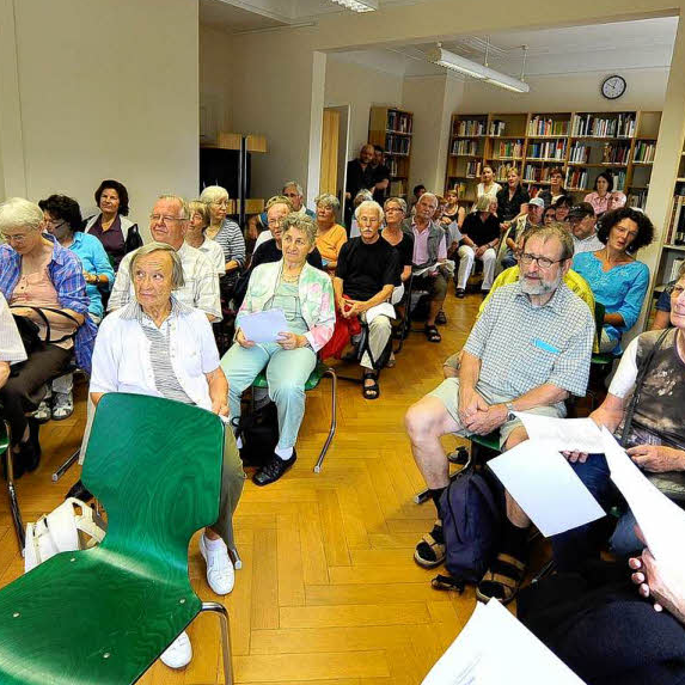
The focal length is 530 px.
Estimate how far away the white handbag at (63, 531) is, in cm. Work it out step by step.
Edge pixels: (23, 559), (103, 528)
Actual span: about 25.8 cm
Span in pixels = sqrt((103 - 23)^2 + (559 - 528)^2) = 86 px
Depth = focal length * actual span / span in pixels = 530 * 25.8 / 86 = 159.0 cm
